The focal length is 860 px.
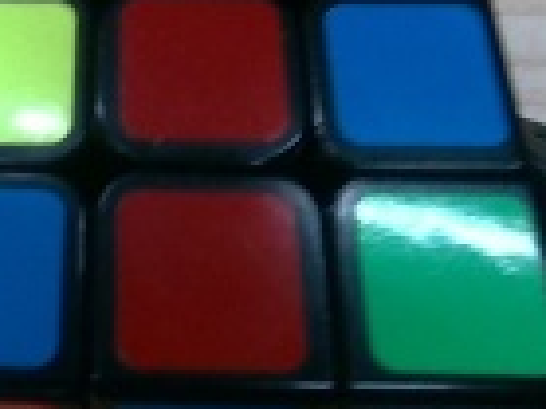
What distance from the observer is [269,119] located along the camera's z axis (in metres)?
0.078

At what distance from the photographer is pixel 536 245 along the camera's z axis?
7.8 cm

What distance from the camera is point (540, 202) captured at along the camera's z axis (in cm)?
8.1

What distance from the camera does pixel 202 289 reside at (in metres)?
0.070

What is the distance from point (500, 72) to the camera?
0.085m

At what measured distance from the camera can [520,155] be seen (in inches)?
3.23

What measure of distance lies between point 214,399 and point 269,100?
27 mm

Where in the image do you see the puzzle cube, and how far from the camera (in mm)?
(206,123), 76 mm

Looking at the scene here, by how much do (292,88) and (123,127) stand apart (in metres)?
0.016

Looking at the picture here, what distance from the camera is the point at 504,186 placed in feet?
0.263

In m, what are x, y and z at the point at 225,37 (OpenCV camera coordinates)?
(-0.004, -0.016, 0.080)

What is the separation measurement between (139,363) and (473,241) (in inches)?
1.18

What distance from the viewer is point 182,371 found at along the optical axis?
0.068 m

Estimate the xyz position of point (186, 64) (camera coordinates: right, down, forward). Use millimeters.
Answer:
(-8, -13, 78)
